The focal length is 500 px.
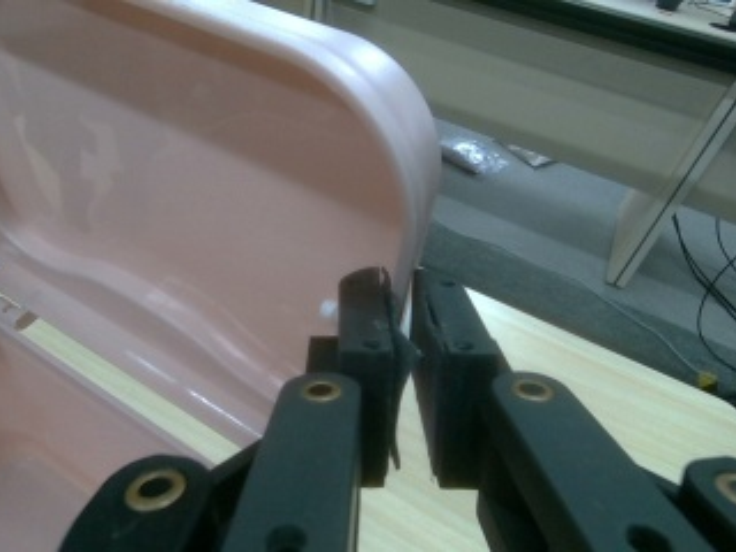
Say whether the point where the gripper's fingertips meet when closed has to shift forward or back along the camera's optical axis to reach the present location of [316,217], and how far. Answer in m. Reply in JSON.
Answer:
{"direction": "forward", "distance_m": 0.048}

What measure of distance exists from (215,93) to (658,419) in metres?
0.427

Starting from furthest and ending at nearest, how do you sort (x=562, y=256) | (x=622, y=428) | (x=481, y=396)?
1. (x=562, y=256)
2. (x=622, y=428)
3. (x=481, y=396)

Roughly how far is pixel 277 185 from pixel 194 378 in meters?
0.100

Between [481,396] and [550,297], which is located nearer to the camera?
[481,396]

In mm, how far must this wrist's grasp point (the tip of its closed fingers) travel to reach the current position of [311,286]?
66

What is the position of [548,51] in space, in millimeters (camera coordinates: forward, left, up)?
(1373, -489, 610)

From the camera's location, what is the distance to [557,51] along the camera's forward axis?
1.364 m

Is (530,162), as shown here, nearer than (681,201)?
No

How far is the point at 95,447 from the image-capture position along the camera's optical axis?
9.99 inches

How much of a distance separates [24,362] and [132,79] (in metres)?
0.151

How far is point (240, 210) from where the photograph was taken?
0.175 metres

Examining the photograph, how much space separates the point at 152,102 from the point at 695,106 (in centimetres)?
149.7

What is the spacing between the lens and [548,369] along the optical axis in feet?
1.432

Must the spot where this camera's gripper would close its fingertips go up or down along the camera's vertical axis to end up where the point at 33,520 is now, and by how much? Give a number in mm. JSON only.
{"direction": "down", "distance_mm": 130}

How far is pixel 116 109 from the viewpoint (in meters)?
0.180

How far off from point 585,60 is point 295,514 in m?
1.544

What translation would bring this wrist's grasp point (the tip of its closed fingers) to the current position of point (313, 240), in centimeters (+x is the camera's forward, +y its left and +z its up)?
(5.2, 2.2, 2.0)

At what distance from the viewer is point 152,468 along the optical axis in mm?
59

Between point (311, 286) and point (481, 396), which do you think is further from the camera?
point (311, 286)

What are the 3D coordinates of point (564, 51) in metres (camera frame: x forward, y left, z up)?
(1.357, -0.526, 0.603)

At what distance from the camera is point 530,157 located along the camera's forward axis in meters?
2.203

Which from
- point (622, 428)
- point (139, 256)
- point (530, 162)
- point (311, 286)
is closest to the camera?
point (311, 286)

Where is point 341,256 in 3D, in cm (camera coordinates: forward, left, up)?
(16.1, 0.9, 0.6)

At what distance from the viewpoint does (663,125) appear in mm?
1361

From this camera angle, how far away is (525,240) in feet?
5.756

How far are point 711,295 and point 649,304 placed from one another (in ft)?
0.794
